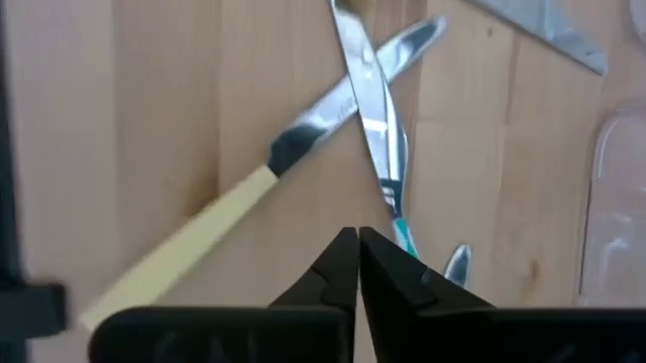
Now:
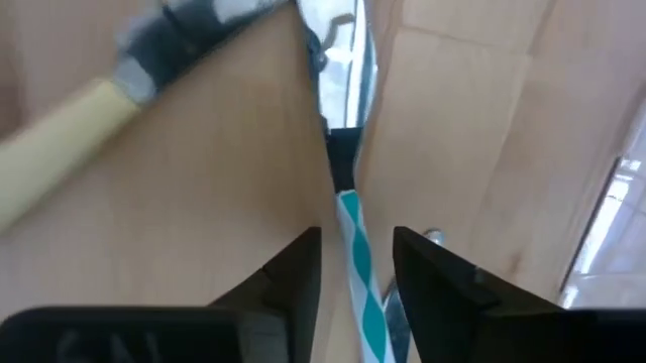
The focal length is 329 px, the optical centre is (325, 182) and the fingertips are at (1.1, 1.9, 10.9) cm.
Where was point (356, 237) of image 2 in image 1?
[408, 248]
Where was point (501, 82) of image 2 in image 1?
[489, 144]
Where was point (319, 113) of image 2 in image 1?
[375, 173]
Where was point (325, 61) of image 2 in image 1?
[372, 140]
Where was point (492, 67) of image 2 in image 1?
[481, 136]
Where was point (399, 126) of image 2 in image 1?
[426, 178]
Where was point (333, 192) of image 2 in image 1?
[391, 223]
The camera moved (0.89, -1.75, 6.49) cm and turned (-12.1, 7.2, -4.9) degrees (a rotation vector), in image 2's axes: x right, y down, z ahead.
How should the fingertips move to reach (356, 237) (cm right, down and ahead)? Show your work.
Match in image 1: (408, 248)
Lens distortion: small
Corrected for the turn = (408, 248) rotated by (12.1, -7.2, 4.9) degrees = (361, 182)
Parallax in y = 182 - 237 = -55 px
Pixels from centre = 182 - 182 = 0 px
Depth = (focal length * move down - pixels from centre * move ahead) / parallax = (329 * (-1.75) - 0 * 6.49) / (-55) = (-575.75 - 0) / (-55) = -575.75 / (-55) = 10.5 cm
Right of the camera = (x - centre x) * depth / focal length = (356 - 325) * 10.5 / 329 = 1.0 cm
Down from the camera = (y - centre y) * depth / focal length = (237 - 182) * 10.5 / 329 = 1.8 cm
Offset = (right, down, depth) - fingertips = (1.0, 1.8, 10.5) - (1.1, 1.9, 10.9) = (-0.1, -0.1, -0.4) cm
Is that point where the fingertips would close? yes
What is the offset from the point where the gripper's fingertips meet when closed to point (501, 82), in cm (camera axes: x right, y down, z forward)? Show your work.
Match in image 1: (489, 144)
Lens distortion: small
Corrected for the turn = (489, 144) rotated by (12.1, -7.2, 4.9) degrees = (451, 87)
Parallax in x = 451 - 501 = -50 px
Pixels from centre = 451 - 325 = 126 px
Depth = (focal length * move right - pixels from centre * move ahead) / parallax = (329 * 0.89 - 126 * 6.49) / (-50) = (292.81 - 817.74) / (-50) = -524.93 / (-50) = 10.5 cm
Right of the camera = (x - centre x) * depth / focal length = (501 - 325) * 10.5 / 329 = 5.6 cm
Down from the camera = (y - centre y) * depth / focal length = (82 - 182) * 10.5 / 329 = -3.2 cm
Offset = (right, down, depth) - fingertips = (5.6, -3.2, 10.5) - (1.1, 1.9, 10.9) = (4.5, -5.1, -0.4) cm
Is that point where the fingertips would close? no
